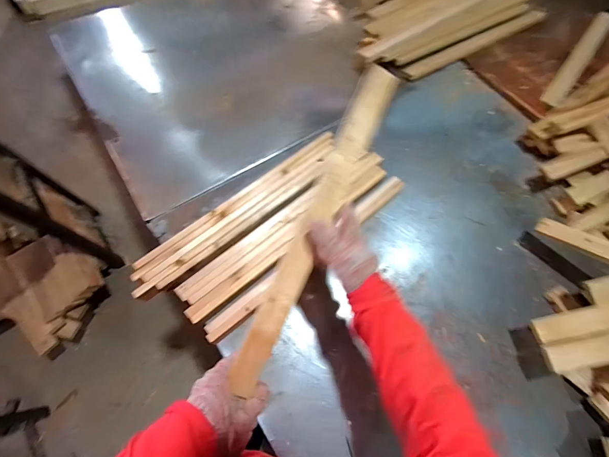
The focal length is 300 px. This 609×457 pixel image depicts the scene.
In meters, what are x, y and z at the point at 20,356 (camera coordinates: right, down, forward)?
(-1.146, 0.518, 1.225)

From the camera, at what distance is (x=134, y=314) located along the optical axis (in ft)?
4.11

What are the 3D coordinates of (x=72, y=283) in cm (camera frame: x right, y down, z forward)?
(-84.9, 20.5, 111.1)

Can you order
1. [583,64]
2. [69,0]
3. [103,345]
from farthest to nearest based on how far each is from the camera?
[103,345] > [69,0] > [583,64]

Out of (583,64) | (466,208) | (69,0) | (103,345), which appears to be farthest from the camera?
(103,345)

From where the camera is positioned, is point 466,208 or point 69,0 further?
point 69,0

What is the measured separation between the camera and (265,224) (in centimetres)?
60.2

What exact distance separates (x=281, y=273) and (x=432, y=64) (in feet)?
2.42

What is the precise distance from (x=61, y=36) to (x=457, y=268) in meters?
1.25

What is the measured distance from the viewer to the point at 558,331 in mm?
480

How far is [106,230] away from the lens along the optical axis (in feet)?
4.68

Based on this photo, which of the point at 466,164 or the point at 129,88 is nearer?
the point at 466,164

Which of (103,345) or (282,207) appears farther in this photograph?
(103,345)

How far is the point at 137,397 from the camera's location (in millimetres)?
1171

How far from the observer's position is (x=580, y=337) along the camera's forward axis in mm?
476

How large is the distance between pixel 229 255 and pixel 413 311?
37.5cm

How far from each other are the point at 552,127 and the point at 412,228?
0.39m

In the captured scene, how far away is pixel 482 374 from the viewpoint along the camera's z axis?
526mm

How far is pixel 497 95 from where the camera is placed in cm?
78.9

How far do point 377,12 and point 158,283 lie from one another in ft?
2.99

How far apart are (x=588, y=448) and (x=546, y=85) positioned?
2.692ft

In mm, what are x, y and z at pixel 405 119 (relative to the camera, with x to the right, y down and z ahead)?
(255, -273, 738)

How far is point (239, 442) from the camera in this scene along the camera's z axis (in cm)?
34.7
